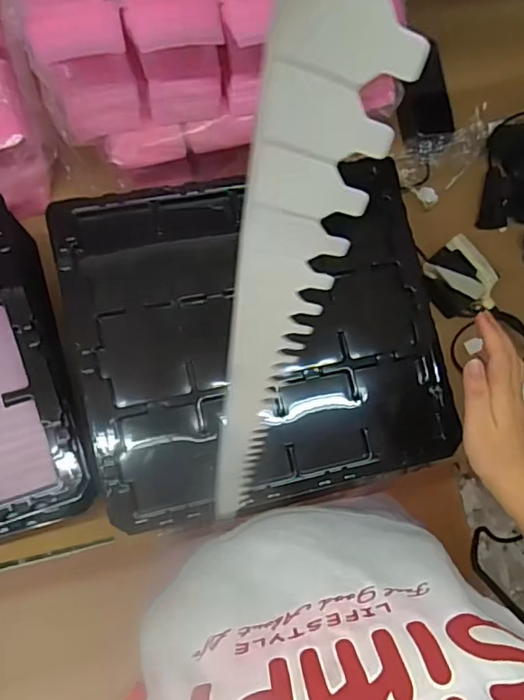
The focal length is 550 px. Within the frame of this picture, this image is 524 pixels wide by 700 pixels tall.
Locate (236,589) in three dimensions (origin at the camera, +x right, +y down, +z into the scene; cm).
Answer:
(-1.9, 17.7, 38.9)

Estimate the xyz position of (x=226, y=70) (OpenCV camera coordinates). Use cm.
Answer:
(-3.3, -26.9, 56.8)

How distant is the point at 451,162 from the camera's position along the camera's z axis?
74.1 cm

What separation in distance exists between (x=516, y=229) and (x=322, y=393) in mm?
379

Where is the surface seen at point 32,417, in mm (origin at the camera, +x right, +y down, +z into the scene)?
(-236, 71, 575)

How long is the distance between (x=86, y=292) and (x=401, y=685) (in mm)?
463

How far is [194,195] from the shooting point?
0.602 metres

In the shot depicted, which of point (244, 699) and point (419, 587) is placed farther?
point (419, 587)

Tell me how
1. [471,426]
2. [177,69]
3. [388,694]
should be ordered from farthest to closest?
[177,69]
[471,426]
[388,694]

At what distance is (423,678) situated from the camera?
23.8 cm

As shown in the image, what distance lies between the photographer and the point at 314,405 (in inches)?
22.51

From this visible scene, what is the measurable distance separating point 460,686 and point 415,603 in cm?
7.1

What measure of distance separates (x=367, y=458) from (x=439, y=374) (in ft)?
0.399

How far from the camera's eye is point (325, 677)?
0.831ft

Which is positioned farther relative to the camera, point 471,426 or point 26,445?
point 26,445

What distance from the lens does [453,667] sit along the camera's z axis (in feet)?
0.780

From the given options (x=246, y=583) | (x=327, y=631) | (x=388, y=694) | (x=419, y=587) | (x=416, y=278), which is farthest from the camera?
(x=416, y=278)

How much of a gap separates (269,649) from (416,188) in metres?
0.613

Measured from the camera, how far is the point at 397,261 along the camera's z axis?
59.9 centimetres

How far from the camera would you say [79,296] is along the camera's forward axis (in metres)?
0.572

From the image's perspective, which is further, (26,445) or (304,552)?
(26,445)

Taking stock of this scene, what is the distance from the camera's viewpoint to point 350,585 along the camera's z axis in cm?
33.6

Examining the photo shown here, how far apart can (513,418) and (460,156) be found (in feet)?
1.417
